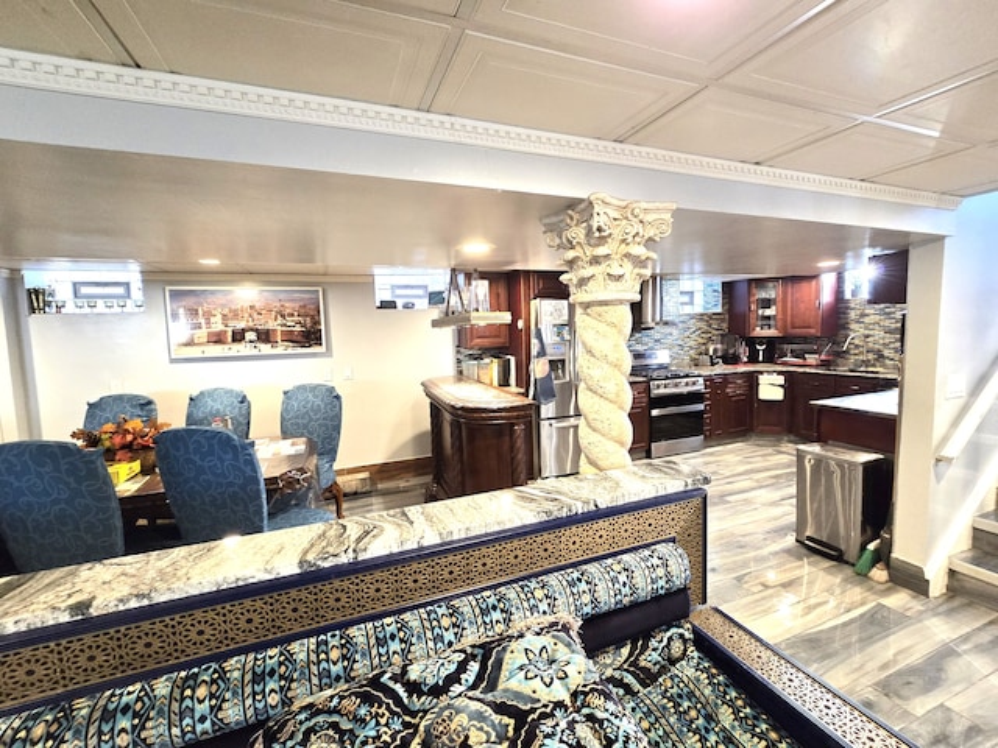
**Question:** 0.9m wide hole, the stainless steel trash can pass or not
**Answer:** yes

**Question:** size check: the vase with flowers or the ornate decorative column, which wins?
**Answer:** The ornate decorative column is physically larger.

**Question:** As seen in the photo, which lies farther from the camera: the stainless steel trash can or the ornate decorative column?
**Answer:** The stainless steel trash can, by depth.

